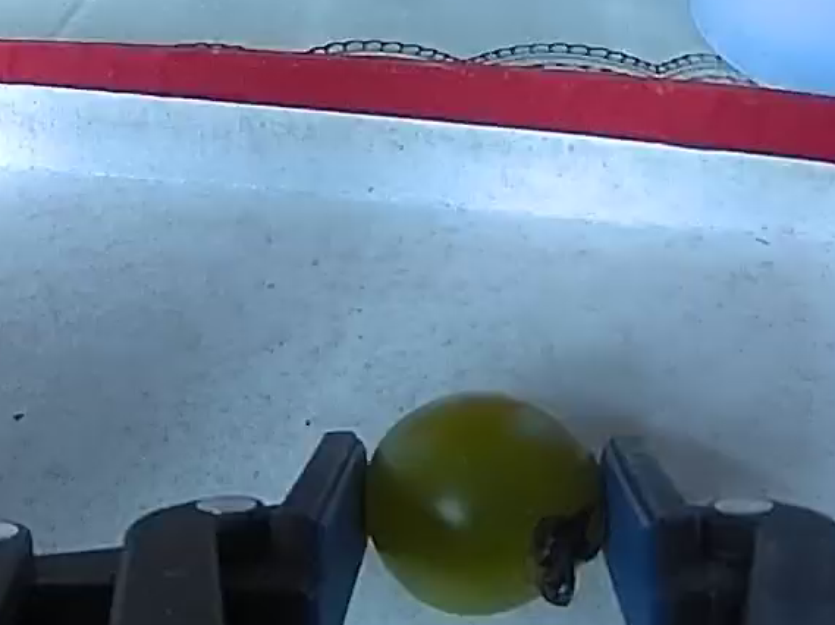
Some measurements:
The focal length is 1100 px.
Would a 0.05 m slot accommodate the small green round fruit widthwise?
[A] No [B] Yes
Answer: B
